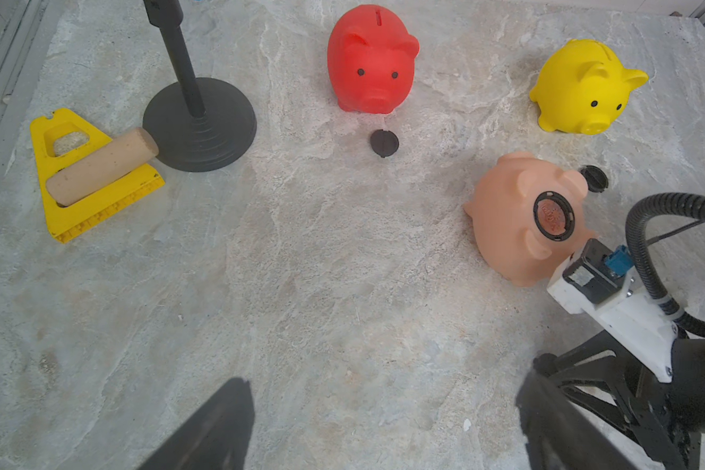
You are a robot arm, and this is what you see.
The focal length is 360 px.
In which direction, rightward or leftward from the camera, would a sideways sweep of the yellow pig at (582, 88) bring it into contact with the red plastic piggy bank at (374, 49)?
Leftward

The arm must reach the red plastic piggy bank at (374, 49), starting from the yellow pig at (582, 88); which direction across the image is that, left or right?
Left

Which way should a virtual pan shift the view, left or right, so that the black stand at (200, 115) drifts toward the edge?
Right

